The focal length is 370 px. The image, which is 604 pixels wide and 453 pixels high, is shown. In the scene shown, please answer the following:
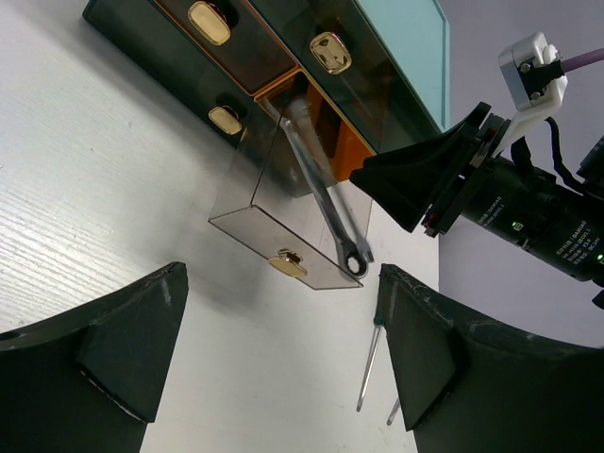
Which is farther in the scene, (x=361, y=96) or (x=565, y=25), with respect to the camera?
(x=565, y=25)

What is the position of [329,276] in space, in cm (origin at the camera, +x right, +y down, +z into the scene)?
(3.5, 4.7, 37.4)

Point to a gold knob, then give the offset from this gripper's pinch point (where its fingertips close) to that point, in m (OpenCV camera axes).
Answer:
[287,264], offset (-0.002, 0.015, 0.196)

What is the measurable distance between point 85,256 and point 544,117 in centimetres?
37.2

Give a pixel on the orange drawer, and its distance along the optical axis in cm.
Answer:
(326, 142), 46.8 cm

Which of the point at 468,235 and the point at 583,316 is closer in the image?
the point at 583,316

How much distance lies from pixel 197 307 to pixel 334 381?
0.839 ft

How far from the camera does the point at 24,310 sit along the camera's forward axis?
28.1 centimetres

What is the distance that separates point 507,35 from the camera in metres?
0.579

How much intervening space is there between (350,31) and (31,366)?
332mm

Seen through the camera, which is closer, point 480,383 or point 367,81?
point 480,383

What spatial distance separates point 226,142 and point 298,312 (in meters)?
0.247

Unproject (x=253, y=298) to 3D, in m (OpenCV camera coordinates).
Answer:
(-0.051, 0.084, 0.455)

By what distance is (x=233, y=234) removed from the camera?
1.126 ft

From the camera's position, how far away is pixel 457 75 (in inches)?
25.55

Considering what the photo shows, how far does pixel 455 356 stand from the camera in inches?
3.04

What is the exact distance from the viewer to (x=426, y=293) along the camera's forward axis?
10.7cm

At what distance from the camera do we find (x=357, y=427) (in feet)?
1.821

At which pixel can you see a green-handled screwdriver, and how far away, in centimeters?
[367, 363], 60.8 centimeters

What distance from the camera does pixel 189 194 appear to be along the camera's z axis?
1.368 feet
